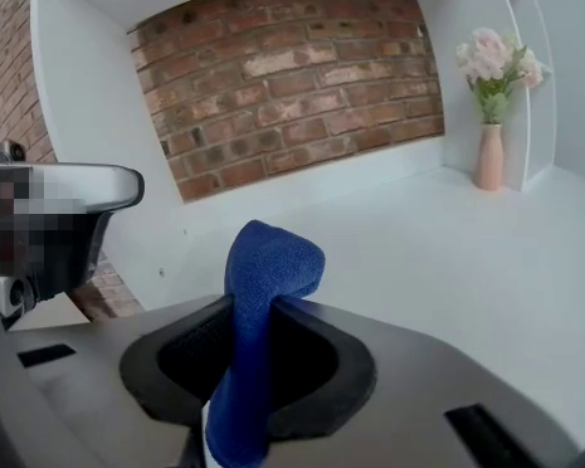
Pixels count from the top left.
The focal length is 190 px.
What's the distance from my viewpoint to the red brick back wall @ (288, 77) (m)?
0.356 m
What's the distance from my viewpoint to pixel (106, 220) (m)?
0.104 m
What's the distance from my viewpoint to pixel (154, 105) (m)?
0.310 m
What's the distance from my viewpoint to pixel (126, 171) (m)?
0.083 m
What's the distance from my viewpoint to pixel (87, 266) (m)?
0.091 m
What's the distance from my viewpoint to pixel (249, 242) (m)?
0.118 m
